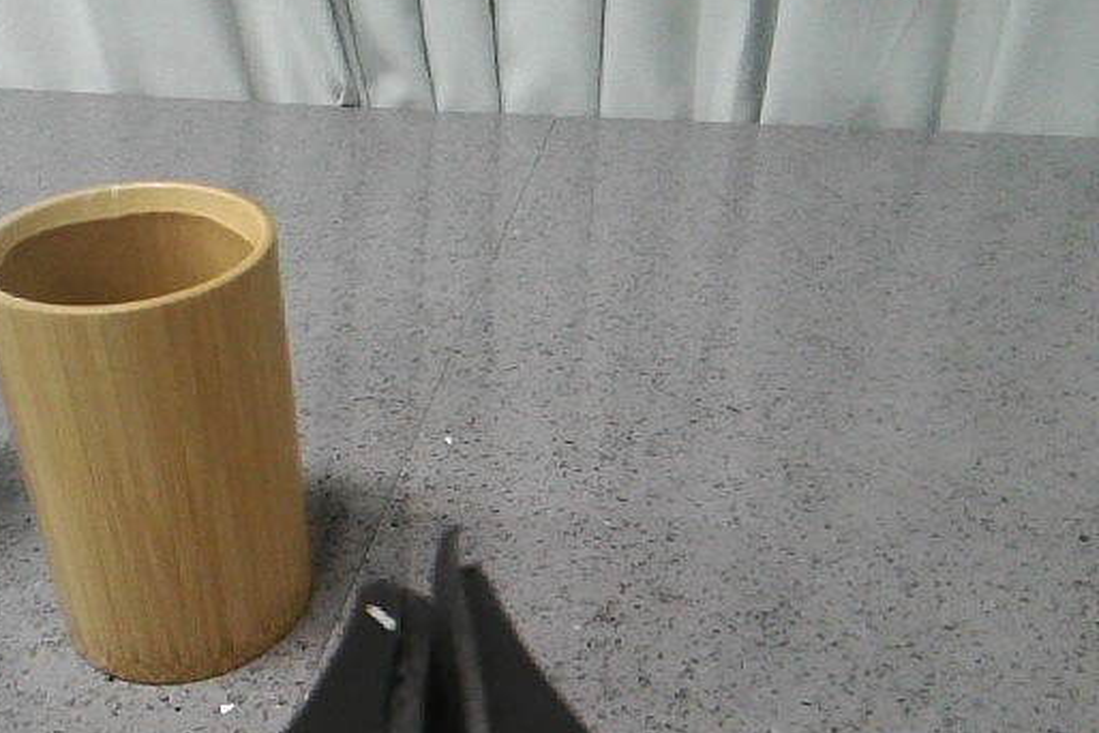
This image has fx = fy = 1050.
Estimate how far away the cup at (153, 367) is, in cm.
31.8
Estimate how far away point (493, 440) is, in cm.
42.3
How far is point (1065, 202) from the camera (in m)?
0.596
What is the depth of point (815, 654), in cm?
32.1
